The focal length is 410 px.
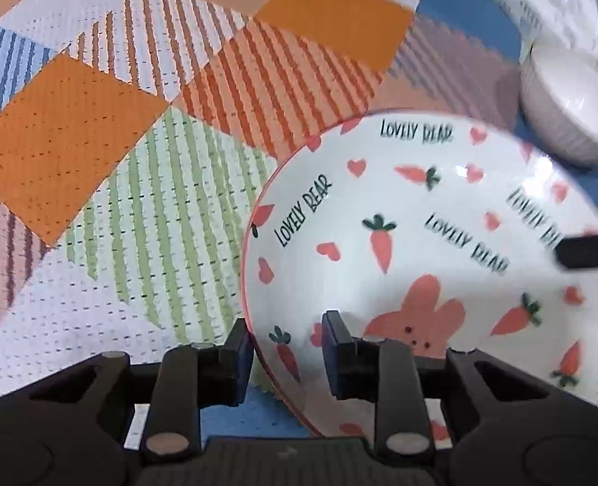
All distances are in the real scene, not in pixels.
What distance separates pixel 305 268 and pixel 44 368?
0.152 m

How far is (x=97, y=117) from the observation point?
0.837 ft

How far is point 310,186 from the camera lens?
0.654ft

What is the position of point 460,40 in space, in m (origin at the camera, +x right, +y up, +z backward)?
(0.162, 0.199, -0.352)

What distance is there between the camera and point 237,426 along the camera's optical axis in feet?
0.627

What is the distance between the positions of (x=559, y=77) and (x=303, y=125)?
0.251 meters

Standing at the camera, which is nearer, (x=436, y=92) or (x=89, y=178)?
(x=89, y=178)

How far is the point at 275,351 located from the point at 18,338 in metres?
0.150

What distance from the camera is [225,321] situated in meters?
0.213

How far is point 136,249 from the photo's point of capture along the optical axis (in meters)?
0.222

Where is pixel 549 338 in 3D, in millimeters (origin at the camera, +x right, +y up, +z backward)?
(134, -52, -186)

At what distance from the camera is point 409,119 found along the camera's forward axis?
217mm

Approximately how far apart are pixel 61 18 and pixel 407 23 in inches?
13.13

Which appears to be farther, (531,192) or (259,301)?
(531,192)

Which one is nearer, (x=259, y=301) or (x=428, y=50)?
(x=259, y=301)

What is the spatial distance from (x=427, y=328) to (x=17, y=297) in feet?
0.749

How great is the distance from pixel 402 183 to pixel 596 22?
0.356 metres

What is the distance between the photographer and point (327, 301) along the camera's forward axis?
193 millimetres

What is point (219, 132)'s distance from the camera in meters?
0.262

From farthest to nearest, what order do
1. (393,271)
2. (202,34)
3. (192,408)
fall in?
(202,34) > (393,271) > (192,408)

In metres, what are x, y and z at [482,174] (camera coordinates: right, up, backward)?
(0.109, 0.040, -0.223)

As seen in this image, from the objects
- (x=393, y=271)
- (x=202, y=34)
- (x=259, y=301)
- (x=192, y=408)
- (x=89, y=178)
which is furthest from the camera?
(x=202, y=34)

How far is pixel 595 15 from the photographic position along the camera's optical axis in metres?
0.314
